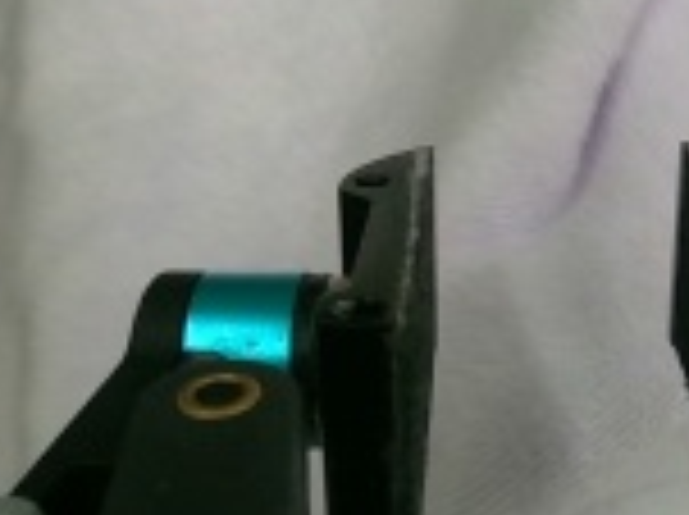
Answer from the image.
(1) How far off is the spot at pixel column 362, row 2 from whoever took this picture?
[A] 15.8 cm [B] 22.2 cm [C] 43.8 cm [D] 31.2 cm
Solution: [B]
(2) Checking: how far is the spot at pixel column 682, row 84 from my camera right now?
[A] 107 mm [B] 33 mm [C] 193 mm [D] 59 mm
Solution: [C]
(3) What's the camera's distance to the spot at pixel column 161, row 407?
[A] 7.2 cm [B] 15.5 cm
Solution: [A]
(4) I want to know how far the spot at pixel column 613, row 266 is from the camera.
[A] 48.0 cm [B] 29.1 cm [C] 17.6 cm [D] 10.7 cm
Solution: [C]
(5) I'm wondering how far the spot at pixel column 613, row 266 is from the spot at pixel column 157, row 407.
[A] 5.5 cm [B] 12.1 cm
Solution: [B]
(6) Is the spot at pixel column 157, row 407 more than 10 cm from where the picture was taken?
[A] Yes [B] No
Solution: [B]
